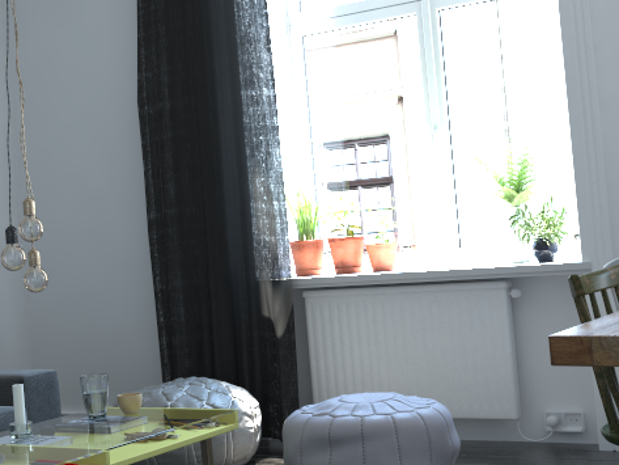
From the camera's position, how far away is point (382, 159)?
19.1ft

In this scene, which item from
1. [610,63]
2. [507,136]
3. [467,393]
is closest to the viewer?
[610,63]

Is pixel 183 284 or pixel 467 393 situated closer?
pixel 467 393

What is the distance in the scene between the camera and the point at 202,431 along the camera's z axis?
3776 millimetres

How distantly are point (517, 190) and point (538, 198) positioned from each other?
0.21 m

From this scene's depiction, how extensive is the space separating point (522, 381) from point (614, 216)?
84 centimetres

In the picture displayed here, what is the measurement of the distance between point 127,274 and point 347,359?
4.35 ft

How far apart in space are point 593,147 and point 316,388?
1719 millimetres

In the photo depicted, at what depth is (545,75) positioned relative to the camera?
17.8 feet

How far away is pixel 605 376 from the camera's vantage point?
9.06 feet

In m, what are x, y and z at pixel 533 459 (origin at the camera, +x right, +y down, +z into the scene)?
(0.89, 0.91, 4.75)

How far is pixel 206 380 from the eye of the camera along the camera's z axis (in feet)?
16.4

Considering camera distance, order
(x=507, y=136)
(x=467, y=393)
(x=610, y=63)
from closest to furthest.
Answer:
1. (x=610, y=63)
2. (x=467, y=393)
3. (x=507, y=136)

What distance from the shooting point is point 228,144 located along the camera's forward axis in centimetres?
551

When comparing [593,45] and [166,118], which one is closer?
[593,45]

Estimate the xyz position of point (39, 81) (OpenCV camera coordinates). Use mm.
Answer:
(-1493, -835, 6271)

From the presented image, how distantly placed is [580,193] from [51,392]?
235 centimetres

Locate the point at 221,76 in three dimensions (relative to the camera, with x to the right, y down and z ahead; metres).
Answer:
(-0.42, -0.75, 5.52)

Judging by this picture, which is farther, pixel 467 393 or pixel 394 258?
pixel 394 258

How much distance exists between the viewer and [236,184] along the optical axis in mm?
5492

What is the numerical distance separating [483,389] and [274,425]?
101 cm

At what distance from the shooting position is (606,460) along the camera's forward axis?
4.65 metres

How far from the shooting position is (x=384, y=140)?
581 cm
